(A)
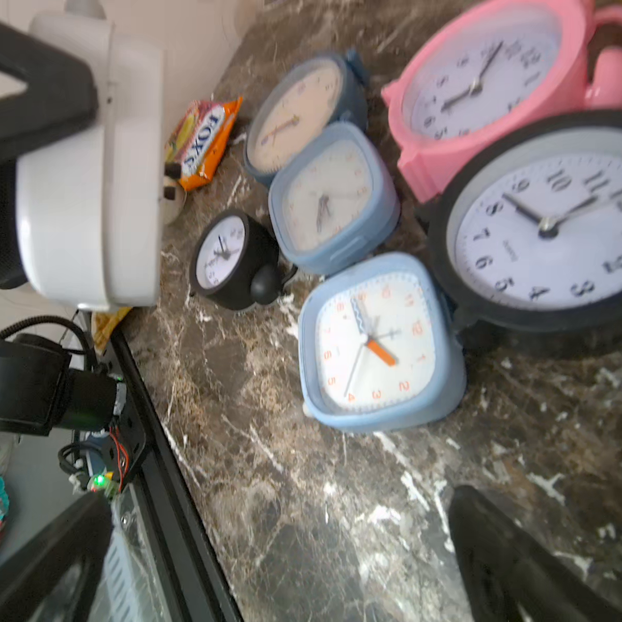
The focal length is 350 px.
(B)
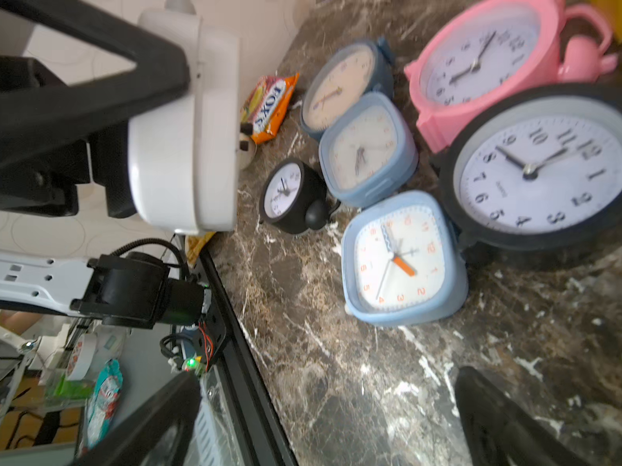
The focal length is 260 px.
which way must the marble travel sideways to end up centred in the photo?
Left
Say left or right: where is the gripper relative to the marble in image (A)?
Left
